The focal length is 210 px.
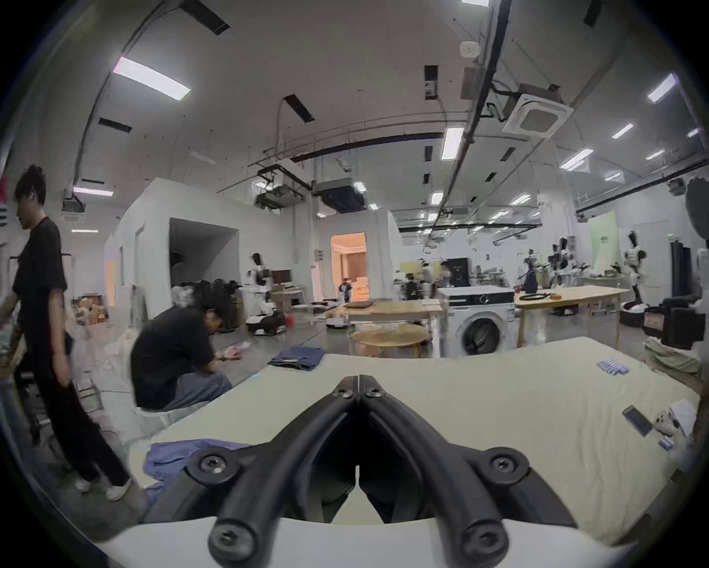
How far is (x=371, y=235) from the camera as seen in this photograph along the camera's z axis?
6.58 metres

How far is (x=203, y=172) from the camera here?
5423 mm

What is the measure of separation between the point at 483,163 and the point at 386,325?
8449 mm

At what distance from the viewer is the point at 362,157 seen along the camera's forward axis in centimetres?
672.7

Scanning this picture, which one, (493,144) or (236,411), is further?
(493,144)

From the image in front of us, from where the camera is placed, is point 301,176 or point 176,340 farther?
point 301,176

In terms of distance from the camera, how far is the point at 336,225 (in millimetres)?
6802

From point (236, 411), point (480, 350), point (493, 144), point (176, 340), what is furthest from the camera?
point (493, 144)

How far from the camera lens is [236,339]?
342.9 cm

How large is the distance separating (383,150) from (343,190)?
2677 mm

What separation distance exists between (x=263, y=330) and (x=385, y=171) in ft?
24.41

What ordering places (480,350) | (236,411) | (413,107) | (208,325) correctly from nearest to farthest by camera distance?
(236,411), (208,325), (480,350), (413,107)

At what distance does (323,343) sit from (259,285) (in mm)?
1681

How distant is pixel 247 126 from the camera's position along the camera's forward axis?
4205 millimetres

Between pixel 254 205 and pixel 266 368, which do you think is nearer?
pixel 266 368

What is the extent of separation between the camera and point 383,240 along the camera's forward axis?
652.3 centimetres

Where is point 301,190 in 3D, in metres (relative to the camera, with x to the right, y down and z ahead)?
(-1.712, -3.042, 6.218)

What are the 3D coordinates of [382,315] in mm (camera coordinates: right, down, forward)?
(226, 255, 1715)

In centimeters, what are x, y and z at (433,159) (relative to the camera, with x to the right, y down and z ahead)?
(298.2, -472.8, 673.0)

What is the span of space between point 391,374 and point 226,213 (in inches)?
198.90

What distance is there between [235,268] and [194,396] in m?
4.56

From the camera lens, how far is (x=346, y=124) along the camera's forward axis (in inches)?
188.95

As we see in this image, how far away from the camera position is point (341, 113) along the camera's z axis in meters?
4.34
